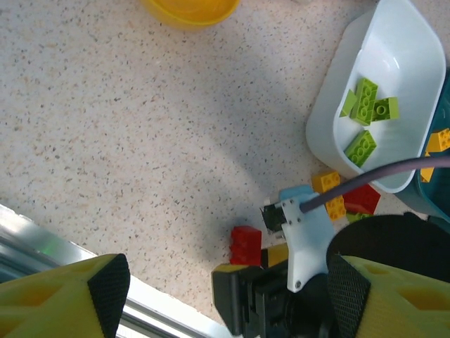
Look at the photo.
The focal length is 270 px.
<question>If a curtain were drawn across the photo starting from the left edge, would the long green brick at (361, 147) be hidden before the centre is?</question>
<answer>no</answer>
<question>After the red lego at (246, 237) and the long green brick at (361, 147) trade places, the long green brick at (361, 147) ends up on which side of where it started in the image, left or right?</question>
<answer>left</answer>
